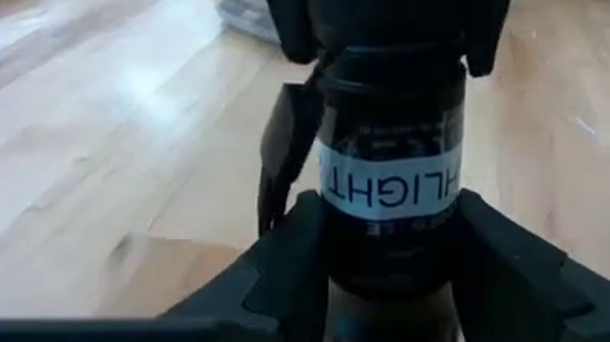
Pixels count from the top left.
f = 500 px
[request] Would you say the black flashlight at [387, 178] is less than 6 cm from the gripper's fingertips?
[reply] Yes
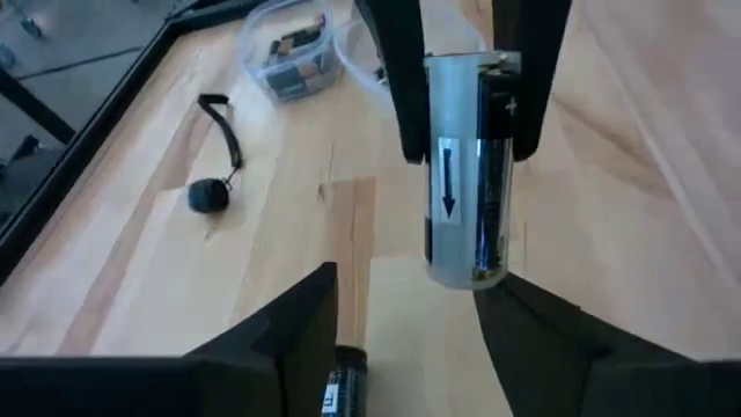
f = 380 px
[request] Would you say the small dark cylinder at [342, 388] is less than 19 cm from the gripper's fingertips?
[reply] Yes
